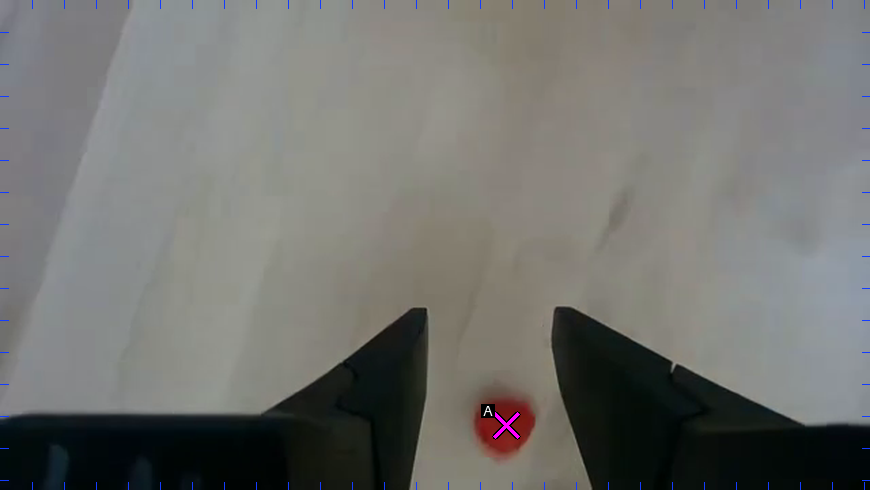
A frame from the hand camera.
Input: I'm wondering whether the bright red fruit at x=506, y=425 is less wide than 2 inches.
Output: yes
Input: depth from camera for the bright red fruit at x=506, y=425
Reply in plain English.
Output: It's 8.1 inches away.
